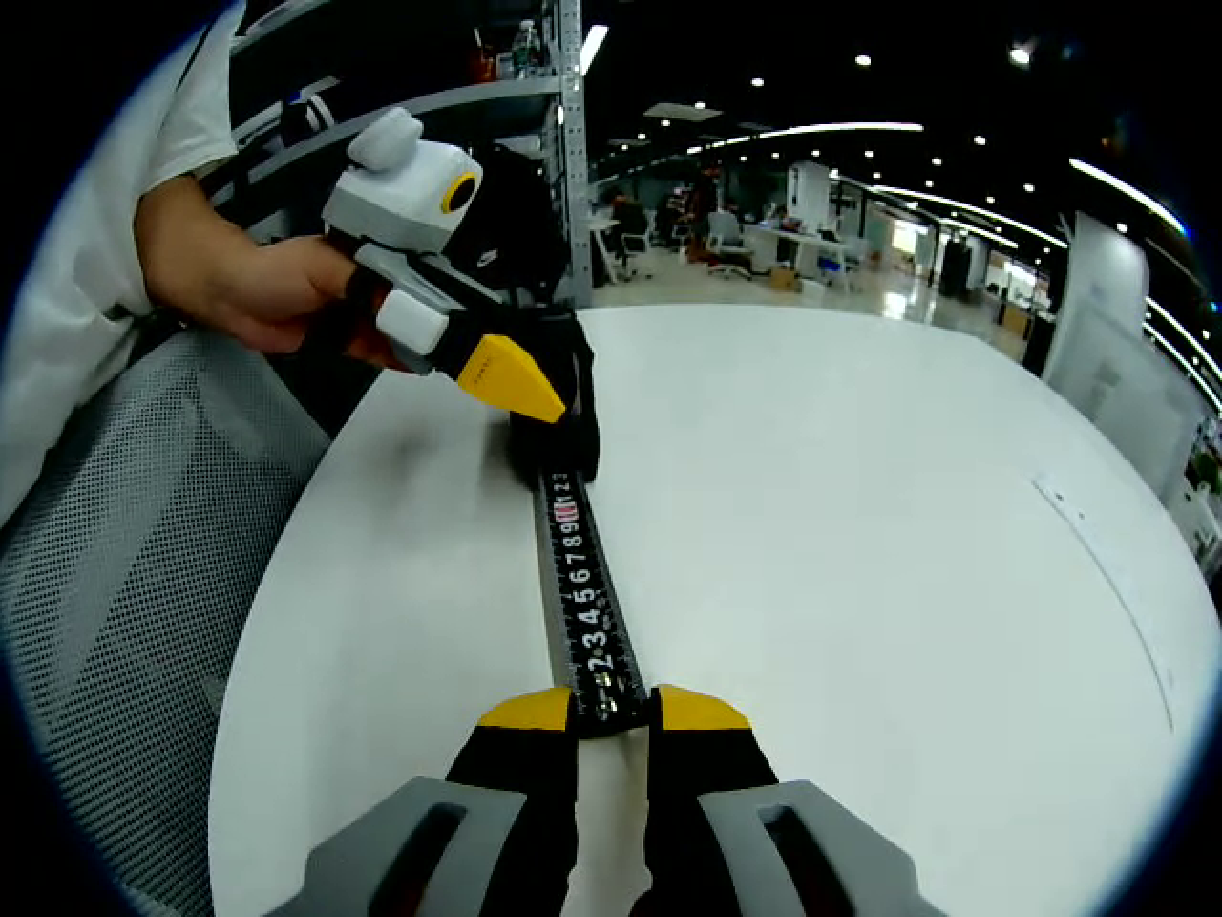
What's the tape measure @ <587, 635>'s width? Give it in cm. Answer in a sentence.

The tape measure @ <587, 635> has a width of 2.4 centimetres.

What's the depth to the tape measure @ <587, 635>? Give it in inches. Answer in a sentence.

Measured from the camera, the tape measure @ <587, 635> is 4.9 inches away.

